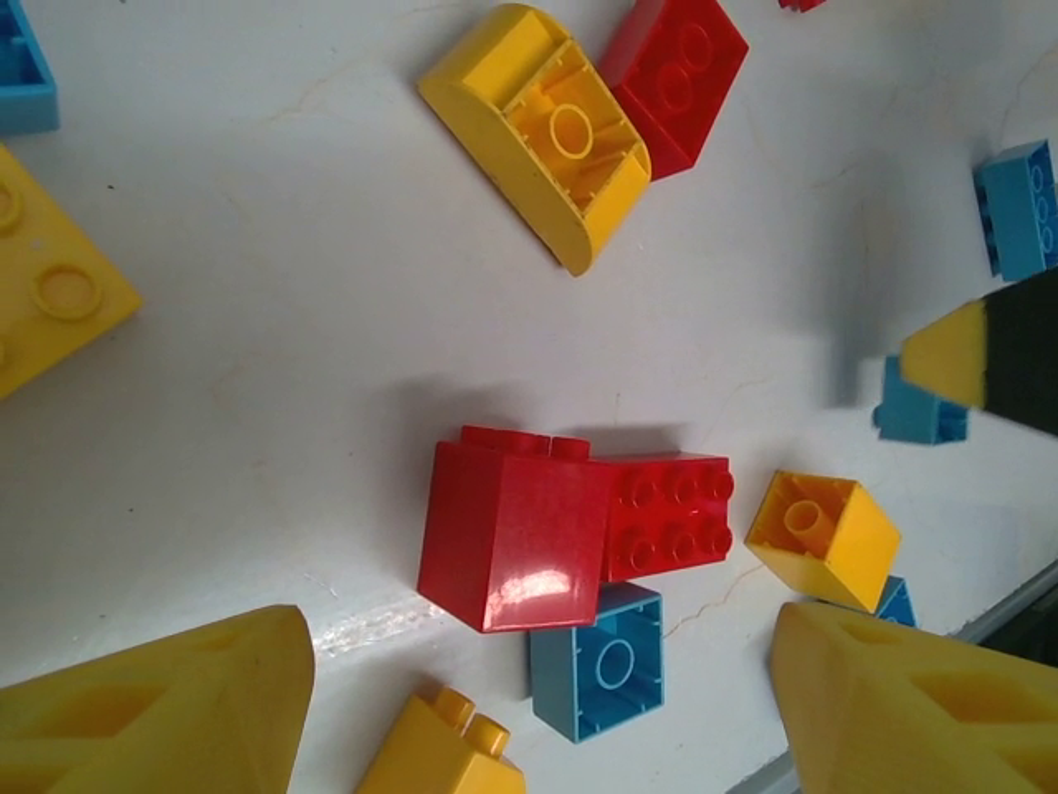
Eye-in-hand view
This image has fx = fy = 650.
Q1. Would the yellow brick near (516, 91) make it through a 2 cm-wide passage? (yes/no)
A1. No

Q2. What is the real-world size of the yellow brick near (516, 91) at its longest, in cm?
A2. About 5.9 cm, I think.

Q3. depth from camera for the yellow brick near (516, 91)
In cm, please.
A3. Depth: 15.2 cm.

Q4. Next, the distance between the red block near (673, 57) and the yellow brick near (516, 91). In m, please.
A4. Around 0.055 m, point to point.

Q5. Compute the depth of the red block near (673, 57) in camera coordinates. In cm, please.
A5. I'd say 17.8 cm.

